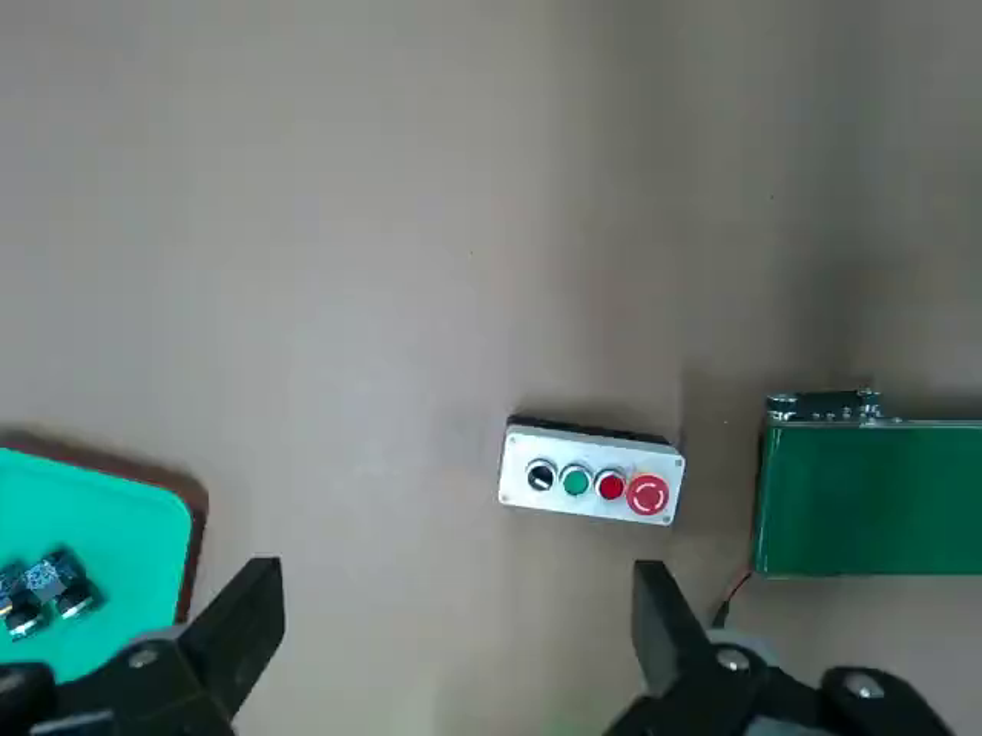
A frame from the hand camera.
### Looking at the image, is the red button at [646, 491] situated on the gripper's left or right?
right

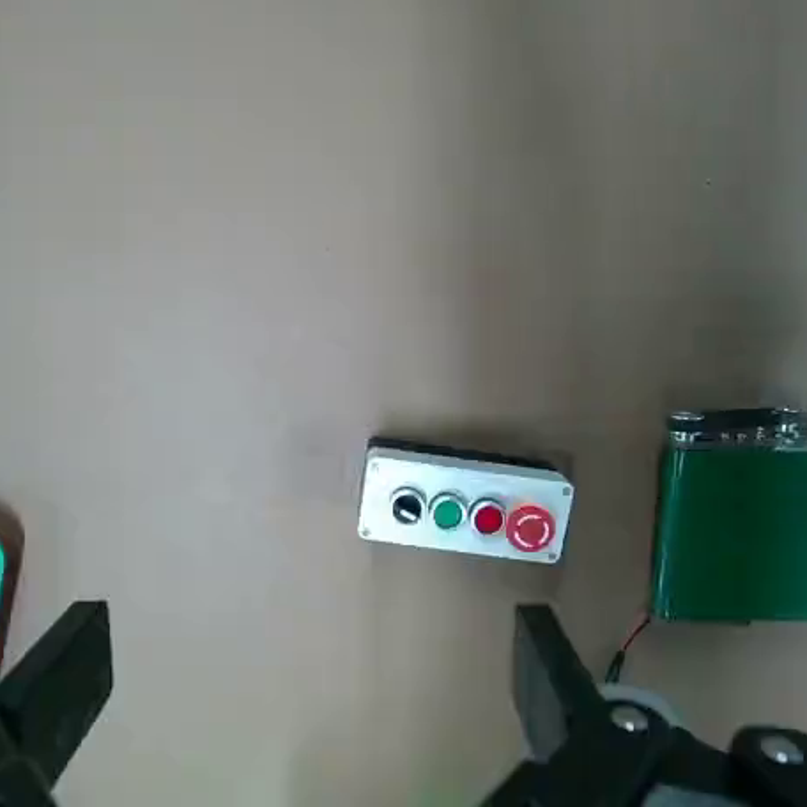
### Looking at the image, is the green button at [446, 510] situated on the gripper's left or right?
right

